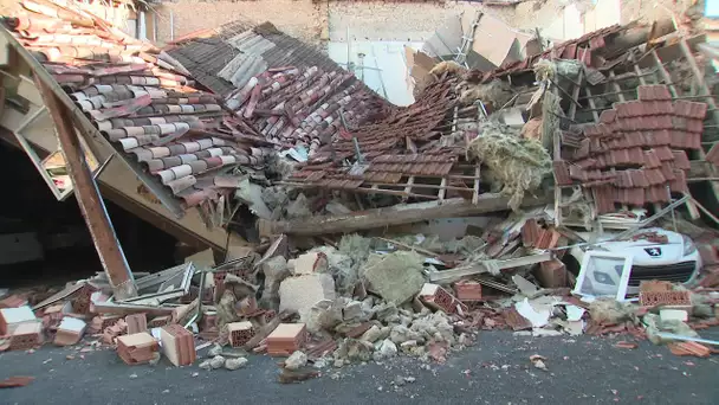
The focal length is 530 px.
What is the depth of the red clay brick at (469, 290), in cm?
623.8
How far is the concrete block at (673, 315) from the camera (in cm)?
524.2
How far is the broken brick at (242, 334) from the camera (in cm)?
542.2
